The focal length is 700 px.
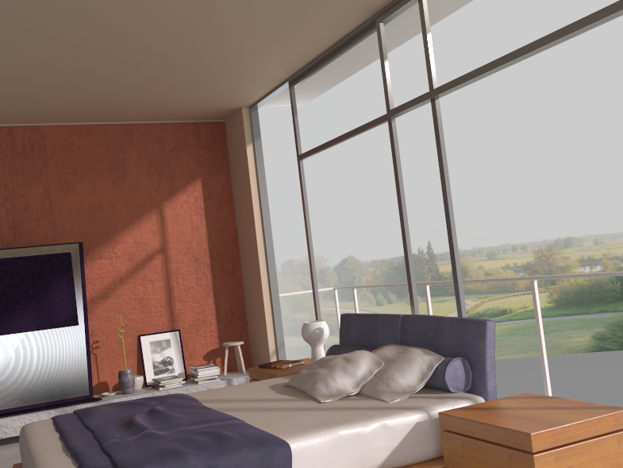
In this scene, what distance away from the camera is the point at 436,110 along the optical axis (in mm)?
4820

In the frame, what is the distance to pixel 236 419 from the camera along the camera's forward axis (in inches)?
145

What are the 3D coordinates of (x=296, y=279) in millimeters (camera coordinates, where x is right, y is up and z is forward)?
(-540, -1607, 25005)

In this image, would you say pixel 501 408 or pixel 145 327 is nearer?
pixel 501 408

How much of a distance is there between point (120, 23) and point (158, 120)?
3003 millimetres

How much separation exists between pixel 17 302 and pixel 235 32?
3.40m

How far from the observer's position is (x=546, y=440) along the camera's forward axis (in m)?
2.91

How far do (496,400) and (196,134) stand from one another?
5.37 meters

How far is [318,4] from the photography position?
4.96 metres

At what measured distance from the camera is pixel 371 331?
4909 millimetres

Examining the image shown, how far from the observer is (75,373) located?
22.2 ft

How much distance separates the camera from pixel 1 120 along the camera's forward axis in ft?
22.9

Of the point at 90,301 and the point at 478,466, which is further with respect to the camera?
the point at 90,301

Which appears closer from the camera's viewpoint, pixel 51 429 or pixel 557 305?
pixel 51 429

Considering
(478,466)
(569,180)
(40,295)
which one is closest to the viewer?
(478,466)

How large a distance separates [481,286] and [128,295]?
17708mm

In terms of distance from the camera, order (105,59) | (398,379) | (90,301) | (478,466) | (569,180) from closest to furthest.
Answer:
(478,466), (398,379), (105,59), (90,301), (569,180)

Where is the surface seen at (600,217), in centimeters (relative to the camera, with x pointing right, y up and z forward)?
(912, 53, 2268)

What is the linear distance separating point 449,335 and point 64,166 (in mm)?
4895

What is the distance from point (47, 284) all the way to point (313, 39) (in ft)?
11.5

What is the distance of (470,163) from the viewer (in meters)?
23.7

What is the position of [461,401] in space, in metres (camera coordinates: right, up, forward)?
(0.77, -0.86, 3.64)

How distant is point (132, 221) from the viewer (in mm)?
7617
